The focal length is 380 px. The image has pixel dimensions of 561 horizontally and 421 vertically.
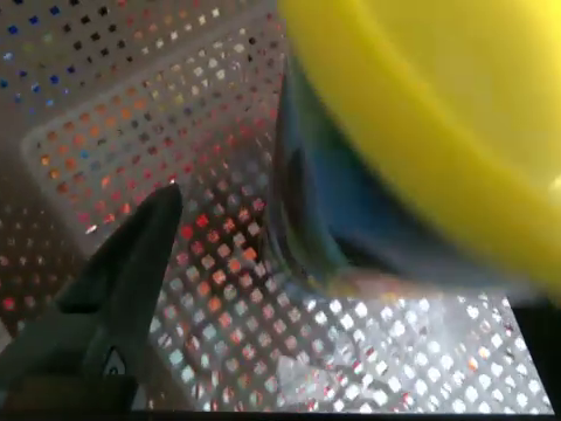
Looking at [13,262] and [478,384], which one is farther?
[478,384]

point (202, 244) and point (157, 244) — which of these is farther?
point (202, 244)

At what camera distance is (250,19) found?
25.5 cm

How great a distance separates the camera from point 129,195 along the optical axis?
0.760 ft

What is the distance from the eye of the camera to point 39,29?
0.643 ft

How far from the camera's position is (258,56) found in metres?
0.260

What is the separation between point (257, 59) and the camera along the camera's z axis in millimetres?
259

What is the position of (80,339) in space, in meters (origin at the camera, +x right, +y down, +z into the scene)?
(-0.036, 0.023, 0.072)

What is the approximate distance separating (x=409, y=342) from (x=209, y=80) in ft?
0.679

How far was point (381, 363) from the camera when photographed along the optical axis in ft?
0.736

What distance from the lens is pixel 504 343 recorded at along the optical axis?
0.765ft

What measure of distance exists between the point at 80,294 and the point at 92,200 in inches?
6.40

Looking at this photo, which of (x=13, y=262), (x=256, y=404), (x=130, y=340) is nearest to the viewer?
(x=130, y=340)

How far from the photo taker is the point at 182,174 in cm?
23.9

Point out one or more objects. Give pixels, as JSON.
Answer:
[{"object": "glossy plastic lid", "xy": [480, 129]}]

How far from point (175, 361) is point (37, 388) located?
16.4 centimetres

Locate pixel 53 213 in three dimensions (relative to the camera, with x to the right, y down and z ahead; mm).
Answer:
(-123, 2, 216)

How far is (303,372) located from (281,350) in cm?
1.8
